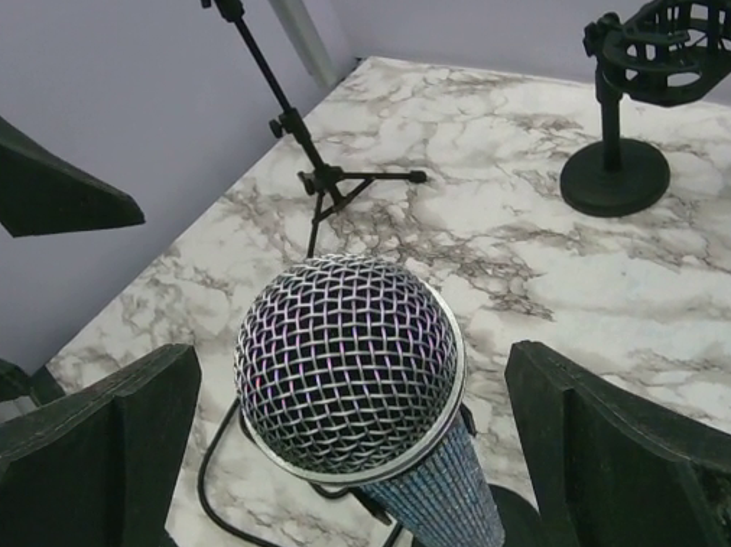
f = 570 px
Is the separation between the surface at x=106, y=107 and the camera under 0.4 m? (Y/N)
N
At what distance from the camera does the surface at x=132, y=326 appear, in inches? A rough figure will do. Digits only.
30
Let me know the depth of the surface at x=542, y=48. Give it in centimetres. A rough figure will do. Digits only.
75
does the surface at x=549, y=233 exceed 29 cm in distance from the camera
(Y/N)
Y
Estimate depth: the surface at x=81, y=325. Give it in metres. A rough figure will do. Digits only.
0.84
